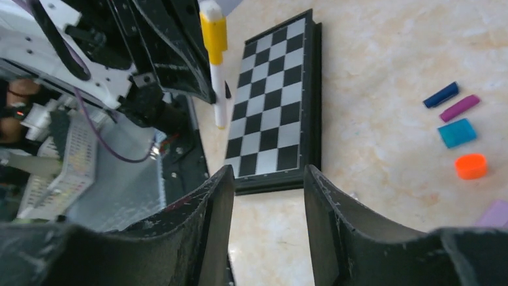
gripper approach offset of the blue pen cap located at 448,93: 16.7 cm
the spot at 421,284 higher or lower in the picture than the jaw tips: lower
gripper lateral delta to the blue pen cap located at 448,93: 20.7 cm right
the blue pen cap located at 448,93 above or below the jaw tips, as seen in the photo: above
